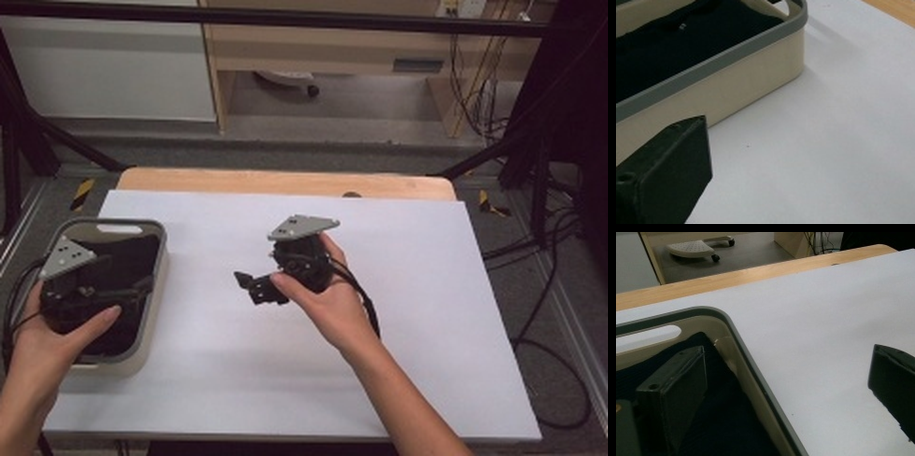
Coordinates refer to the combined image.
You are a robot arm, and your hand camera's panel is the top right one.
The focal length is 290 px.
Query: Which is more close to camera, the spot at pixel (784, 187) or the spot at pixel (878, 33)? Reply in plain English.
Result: The spot at pixel (784, 187).
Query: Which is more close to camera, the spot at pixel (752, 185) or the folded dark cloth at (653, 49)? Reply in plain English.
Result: The spot at pixel (752, 185).
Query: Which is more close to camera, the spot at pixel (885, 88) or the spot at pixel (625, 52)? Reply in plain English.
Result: The spot at pixel (885, 88).
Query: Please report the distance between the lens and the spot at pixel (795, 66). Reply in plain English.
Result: 13.4 in or so.
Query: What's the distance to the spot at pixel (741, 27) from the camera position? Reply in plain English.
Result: Approximately 14.3 in.
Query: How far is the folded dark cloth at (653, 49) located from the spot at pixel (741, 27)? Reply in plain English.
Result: ~4.2 in
